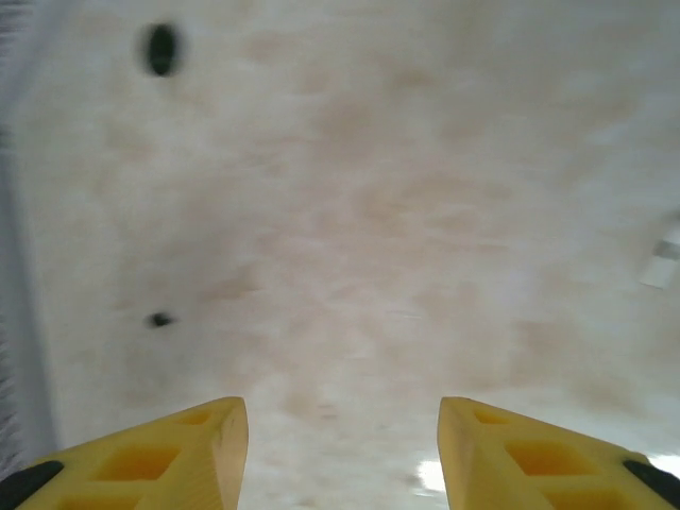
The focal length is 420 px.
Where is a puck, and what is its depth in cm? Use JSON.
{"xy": [158, 50], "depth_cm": 41.2}
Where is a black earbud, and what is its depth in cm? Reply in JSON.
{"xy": [160, 318], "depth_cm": 44.3}
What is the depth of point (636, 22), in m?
0.194
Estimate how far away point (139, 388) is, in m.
0.492
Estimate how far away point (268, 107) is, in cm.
34.0
